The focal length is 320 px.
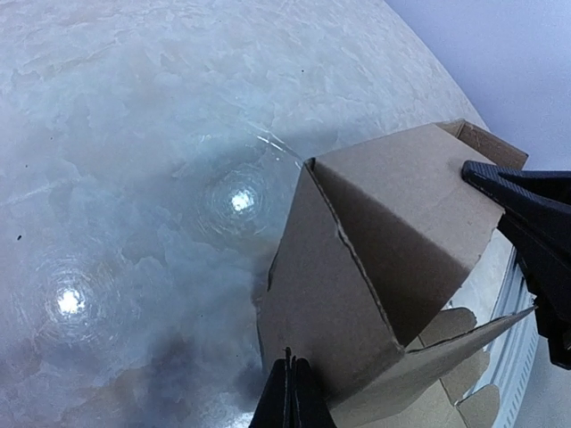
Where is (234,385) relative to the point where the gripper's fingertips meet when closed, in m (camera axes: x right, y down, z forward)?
(-0.028, 0.036, 0.048)

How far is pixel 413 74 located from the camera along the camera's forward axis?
40.5cm

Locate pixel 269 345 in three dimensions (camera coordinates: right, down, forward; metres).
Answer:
(-0.008, 0.062, 0.141)

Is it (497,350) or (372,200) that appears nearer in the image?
(372,200)

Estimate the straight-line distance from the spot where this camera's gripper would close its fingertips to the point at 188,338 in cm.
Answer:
7.0

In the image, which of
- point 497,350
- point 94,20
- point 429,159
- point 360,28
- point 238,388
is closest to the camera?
point 429,159

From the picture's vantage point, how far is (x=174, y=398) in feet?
0.414

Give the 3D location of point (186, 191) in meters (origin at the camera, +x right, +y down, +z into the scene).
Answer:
(-0.056, -0.013, 0.172)

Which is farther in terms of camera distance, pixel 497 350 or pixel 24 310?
pixel 497 350

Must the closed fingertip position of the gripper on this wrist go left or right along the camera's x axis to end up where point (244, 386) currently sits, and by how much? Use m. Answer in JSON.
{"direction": "left", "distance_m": 0.023}

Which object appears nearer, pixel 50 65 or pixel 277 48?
pixel 50 65

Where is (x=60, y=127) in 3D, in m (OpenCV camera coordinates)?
(-0.131, -0.051, 0.145)

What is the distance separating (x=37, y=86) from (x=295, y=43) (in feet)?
0.777

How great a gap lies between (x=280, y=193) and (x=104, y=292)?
0.122m

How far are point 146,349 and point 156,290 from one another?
0.030 metres

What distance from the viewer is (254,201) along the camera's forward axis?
19.2 cm

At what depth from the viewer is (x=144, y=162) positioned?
16.5cm

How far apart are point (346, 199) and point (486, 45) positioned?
25.27 inches

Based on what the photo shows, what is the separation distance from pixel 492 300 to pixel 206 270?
0.307 meters

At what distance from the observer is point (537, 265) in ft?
0.323

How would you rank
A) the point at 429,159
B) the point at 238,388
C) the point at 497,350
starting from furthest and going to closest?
1. the point at 497,350
2. the point at 238,388
3. the point at 429,159

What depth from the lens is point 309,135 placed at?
23.8cm

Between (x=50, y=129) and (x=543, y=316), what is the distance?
0.937ft

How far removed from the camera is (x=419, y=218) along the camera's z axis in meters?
0.084

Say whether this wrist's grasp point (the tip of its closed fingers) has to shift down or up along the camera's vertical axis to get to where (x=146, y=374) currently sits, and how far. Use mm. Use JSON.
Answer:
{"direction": "down", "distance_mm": 25}

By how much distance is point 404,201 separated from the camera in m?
0.089

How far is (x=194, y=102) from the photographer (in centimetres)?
19.8
